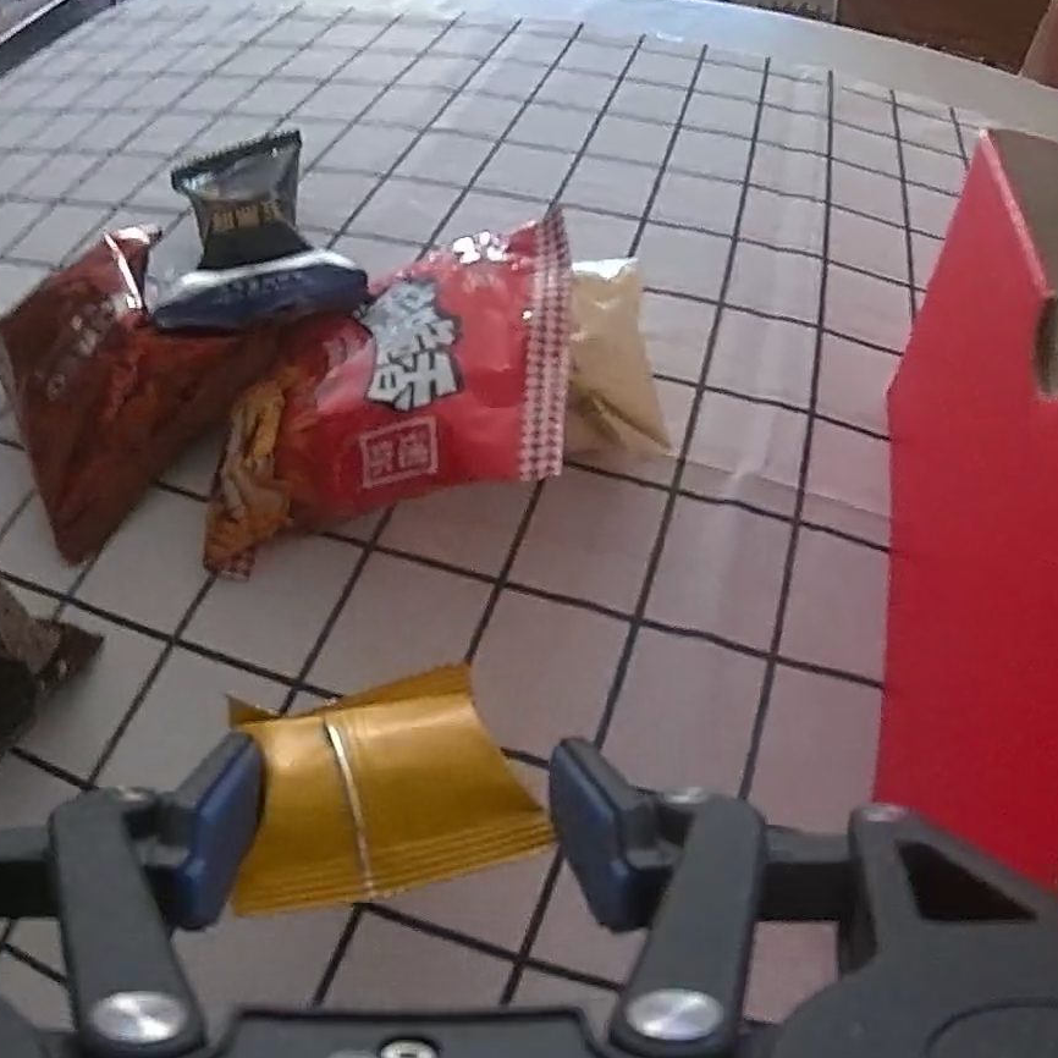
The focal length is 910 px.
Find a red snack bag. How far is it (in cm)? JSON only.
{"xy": [441, 385], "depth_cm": 22.5}
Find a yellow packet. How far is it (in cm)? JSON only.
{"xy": [386, 788], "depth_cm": 13.9}
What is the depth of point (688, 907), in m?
0.07
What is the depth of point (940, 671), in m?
0.18
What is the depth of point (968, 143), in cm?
40.0
